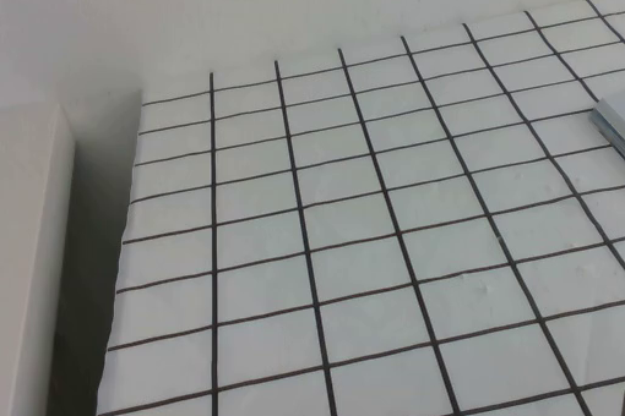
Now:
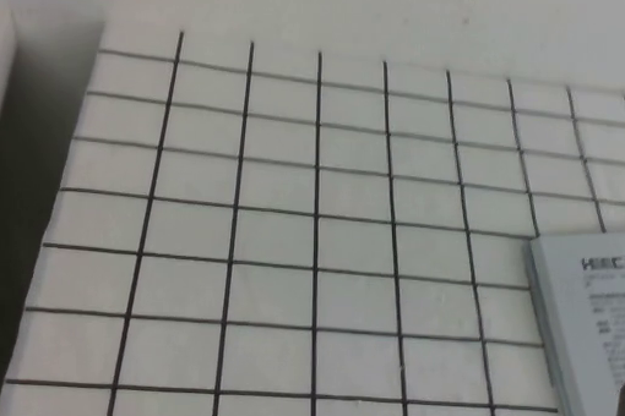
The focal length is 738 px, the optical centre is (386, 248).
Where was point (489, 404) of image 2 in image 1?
[604, 241]
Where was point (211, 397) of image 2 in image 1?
[311, 309]
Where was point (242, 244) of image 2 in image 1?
[307, 192]
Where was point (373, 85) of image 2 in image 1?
[395, 53]
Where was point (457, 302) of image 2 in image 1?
[538, 174]
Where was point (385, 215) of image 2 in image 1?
[440, 135]
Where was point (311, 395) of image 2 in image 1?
[413, 283]
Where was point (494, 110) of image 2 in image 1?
[519, 34]
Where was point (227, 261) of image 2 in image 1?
[297, 208]
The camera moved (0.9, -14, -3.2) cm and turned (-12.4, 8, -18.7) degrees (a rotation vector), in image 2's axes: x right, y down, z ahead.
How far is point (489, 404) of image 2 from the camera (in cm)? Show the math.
Match in image 1: (604, 241)
Lens distortion: small
Without the rotation = (604, 241) rotated by (12.4, -8, 18.7) degrees = (516, 137)
Shift in y = 137 - 404 = -267 px
Pixels from centre = 137 - 248 = -111 px
Depth = (focal length × move down - pixels from centre × move ahead) / shift = (738 × (-14) - (-111) × (-3.2)) / (-267) = (-10332 - 355.2) / (-267) = -10687.2 / (-267) = 40.0 cm
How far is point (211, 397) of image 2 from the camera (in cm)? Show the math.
Match in image 1: (311, 309)
Lens distortion: small
Without the rotation = (311, 309) rotated by (12.4, -8, 18.7) degrees = (215, 105)
Shift in y = 105 - 397 = -292 px
Pixels from centre = 105 - 248 = -143 px
Depth = (focal length × move down - pixels from centre × move ahead) / shift = (738 × (-14) - (-143) × (-3.2)) / (-292) = (-10332 - 457.6) / (-292) = -10789.6 / (-292) = 37.0 cm
